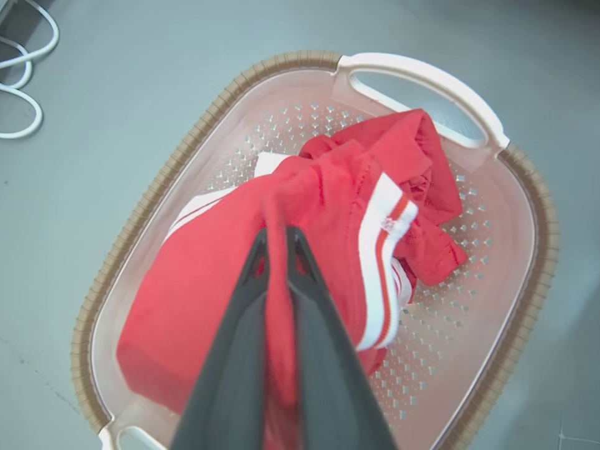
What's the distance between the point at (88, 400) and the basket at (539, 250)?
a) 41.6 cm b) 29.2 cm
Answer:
b)
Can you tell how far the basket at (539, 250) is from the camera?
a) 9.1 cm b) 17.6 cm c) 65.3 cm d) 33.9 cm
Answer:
b)
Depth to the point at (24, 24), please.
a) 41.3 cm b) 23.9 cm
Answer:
a)
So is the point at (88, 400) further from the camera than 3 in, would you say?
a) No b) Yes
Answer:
b)
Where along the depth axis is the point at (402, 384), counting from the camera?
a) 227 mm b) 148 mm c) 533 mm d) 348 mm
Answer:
a)
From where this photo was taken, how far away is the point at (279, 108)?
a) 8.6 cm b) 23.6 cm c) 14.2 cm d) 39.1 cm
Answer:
b)
